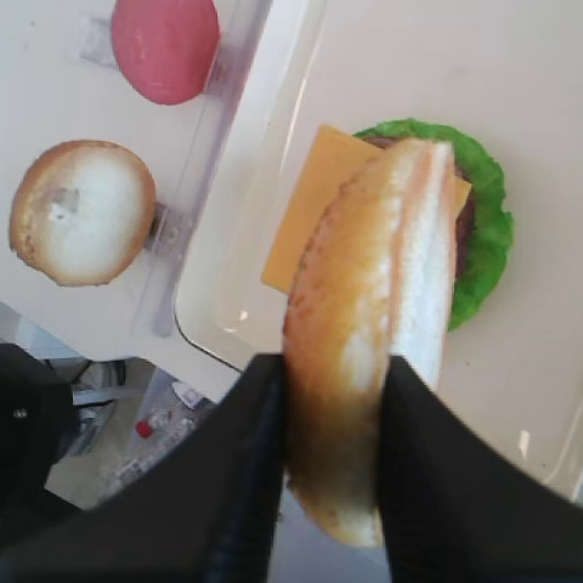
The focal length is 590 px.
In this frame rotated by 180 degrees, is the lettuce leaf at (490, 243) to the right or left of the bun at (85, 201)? left
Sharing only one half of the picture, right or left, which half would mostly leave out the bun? right
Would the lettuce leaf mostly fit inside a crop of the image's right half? yes
